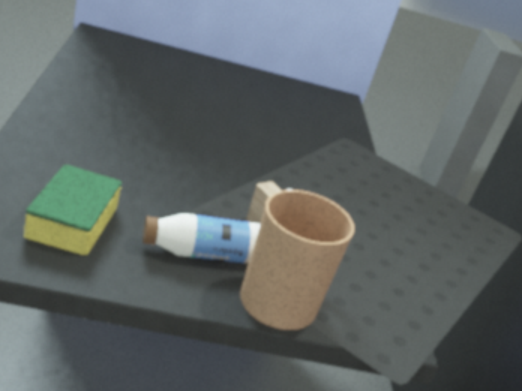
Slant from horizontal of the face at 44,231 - 90°
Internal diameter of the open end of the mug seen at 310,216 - 9cm
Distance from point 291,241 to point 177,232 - 15cm
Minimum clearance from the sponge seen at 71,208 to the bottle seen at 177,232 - 4cm
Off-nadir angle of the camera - 60°
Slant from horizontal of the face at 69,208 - 0°
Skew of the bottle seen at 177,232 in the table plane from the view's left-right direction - 8°
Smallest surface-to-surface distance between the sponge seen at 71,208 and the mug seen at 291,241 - 17cm
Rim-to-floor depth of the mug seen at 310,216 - 11cm
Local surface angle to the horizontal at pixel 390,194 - 0°
